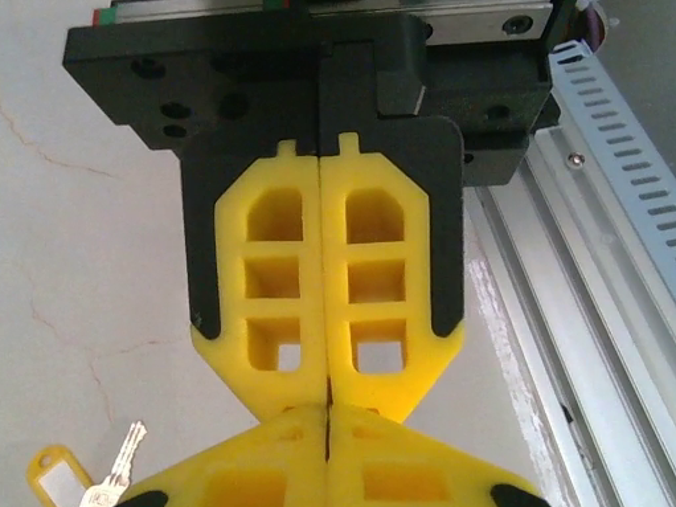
Question: How far must the end effector travel sideways and vertically to aim directly at the yellow tag? In cm, please. A rough figure will do. Reply in plain English.
Answer: 13 centimetres to the left and 14 centimetres down should do it.

Question: what's the forward distance to the yellow tag from the fingertips along the gripper's pointing direction
In cm, please. A rough figure will do. Reply in plain English.
Answer: 11 centimetres or so.

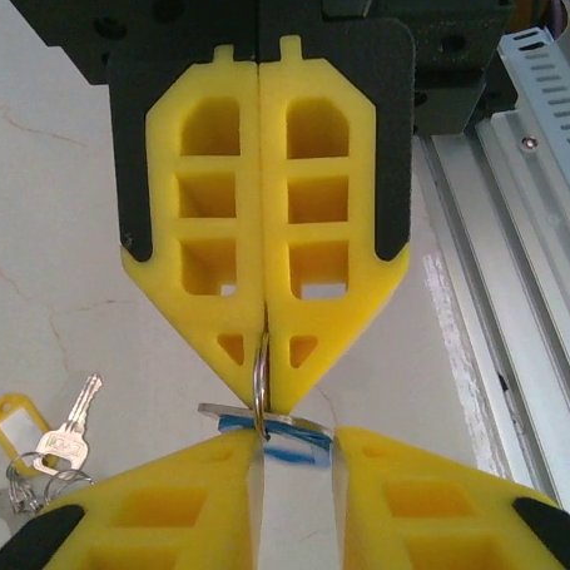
Question: what's the forward distance to the yellow tag from the fingertips along the gripper's pointing direction
In cm, please. A rough figure will do. Reply in plain English.
Answer: 13 centimetres or so.

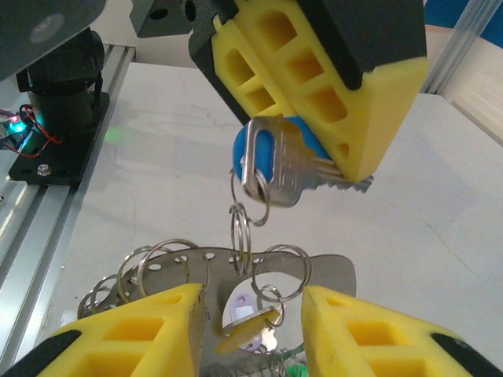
Question: what's the forward distance to the blue tag at (264, 155) from the fingertips along the gripper's pointing direction
In cm, please. A rough figure will do. Reply in plain English.
Answer: 1 centimetre or so.

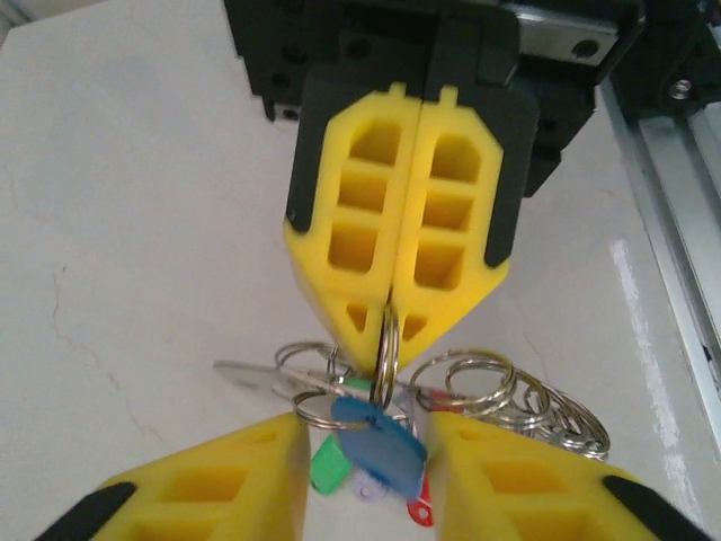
Question: what's the forward distance to the red tag at (419, 510) from the fingertips along the gripper's pointing direction
In cm, please. A rough figure will do. Reply in plain English.
Answer: 9 centimetres or so.

